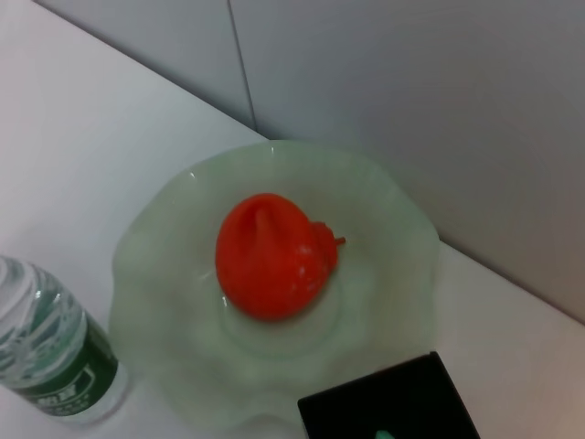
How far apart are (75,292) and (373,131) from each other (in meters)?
0.256

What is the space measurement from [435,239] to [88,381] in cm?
23.3

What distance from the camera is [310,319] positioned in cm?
39.5

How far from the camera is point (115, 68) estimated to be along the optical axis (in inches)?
22.72

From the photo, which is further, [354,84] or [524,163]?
[354,84]

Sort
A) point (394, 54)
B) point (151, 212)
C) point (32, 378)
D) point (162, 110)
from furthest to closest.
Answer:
1. point (162, 110)
2. point (151, 212)
3. point (394, 54)
4. point (32, 378)

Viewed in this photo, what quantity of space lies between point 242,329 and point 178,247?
7.6 centimetres

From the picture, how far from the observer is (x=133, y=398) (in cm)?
37.4

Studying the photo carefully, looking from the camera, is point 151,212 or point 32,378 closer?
point 32,378

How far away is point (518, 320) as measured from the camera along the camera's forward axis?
1.264 feet

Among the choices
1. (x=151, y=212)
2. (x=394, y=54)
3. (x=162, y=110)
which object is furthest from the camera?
(x=162, y=110)

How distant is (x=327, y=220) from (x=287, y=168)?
51 mm

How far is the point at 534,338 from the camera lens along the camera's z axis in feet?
1.238

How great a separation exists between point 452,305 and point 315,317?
9.7 centimetres

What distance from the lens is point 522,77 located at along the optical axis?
0.949 ft

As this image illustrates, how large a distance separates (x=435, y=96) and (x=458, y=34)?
0.157 feet

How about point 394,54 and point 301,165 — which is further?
point 301,165

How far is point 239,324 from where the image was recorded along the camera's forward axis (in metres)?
0.395

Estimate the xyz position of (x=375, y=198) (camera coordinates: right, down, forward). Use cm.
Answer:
(5.6, -1.6, 40.1)

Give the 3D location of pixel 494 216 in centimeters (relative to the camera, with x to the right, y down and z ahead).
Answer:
(13.3, -0.3, 37.6)

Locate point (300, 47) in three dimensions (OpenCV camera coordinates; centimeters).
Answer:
(0.1, -12.4, 39.7)

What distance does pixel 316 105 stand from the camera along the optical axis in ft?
1.414

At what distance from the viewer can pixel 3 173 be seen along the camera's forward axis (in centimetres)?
50.4
